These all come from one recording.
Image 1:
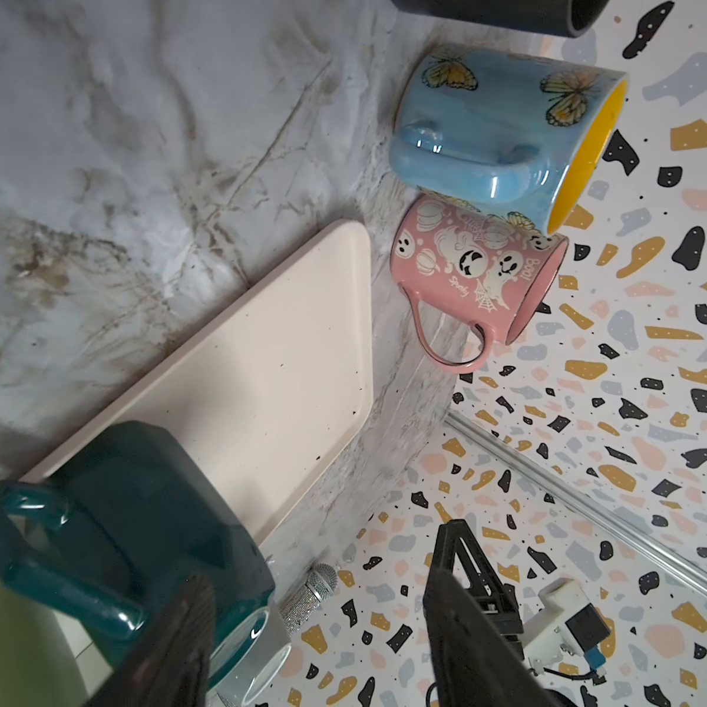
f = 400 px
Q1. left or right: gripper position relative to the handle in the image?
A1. right

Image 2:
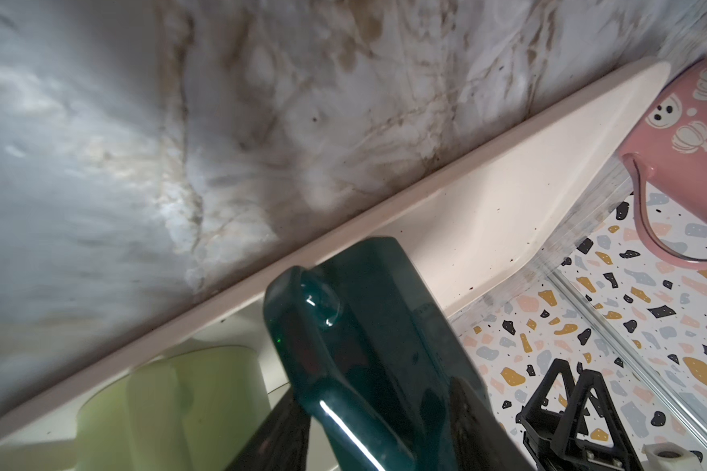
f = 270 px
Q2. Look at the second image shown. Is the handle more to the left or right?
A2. right

